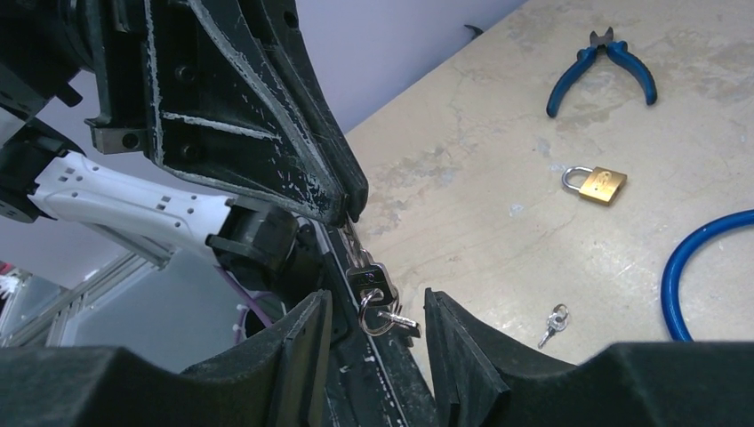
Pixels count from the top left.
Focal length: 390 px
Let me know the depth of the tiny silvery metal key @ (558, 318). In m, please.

~0.342 m

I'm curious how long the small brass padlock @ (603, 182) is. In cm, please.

~6.0 cm

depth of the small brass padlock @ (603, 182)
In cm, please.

~38.5 cm

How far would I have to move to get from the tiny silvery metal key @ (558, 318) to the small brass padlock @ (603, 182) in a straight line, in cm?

~14.7 cm

